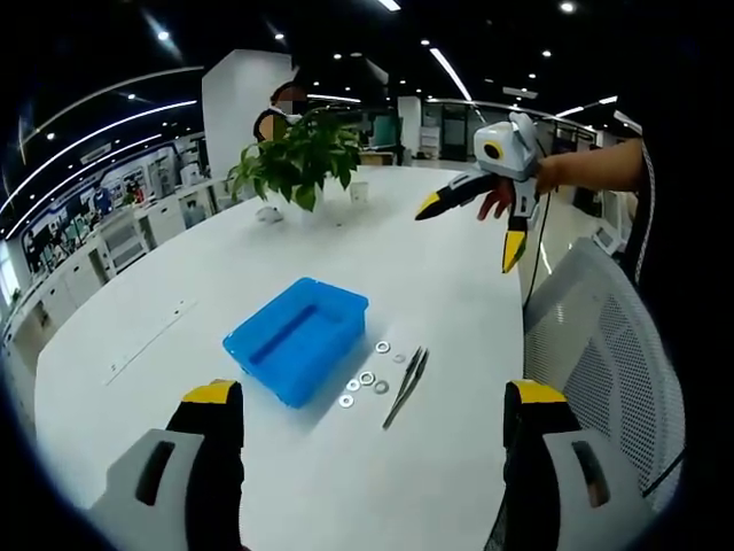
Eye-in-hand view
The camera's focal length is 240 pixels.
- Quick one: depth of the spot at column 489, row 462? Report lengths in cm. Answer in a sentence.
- The z-distance from the camera to the spot at column 489, row 462 is 16.9 cm.
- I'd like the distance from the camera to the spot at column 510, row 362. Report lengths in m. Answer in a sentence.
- The spot at column 510, row 362 sits 0.271 m from the camera.
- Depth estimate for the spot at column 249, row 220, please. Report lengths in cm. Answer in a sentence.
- The range from the camera to the spot at column 249, row 220 is 79.2 cm.
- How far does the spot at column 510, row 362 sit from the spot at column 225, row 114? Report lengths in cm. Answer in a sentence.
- In the real scene, the spot at column 225, row 114 and the spot at column 510, row 362 are separated by 405.4 cm, point to point.
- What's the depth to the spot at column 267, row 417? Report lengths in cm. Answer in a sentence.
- Seen from the camera, the spot at column 267, row 417 lies at a depth of 22.6 cm.
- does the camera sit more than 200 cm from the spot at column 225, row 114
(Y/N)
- Y
